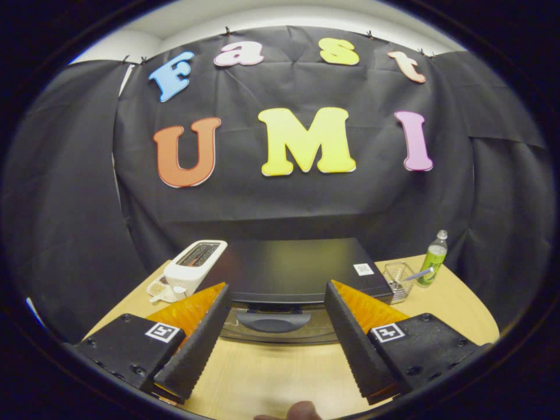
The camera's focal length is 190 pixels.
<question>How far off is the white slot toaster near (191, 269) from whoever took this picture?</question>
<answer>About 365 millimetres.</answer>
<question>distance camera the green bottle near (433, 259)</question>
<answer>350 millimetres.</answer>
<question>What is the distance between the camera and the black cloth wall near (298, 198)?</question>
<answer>Estimated at 658 millimetres.</answer>
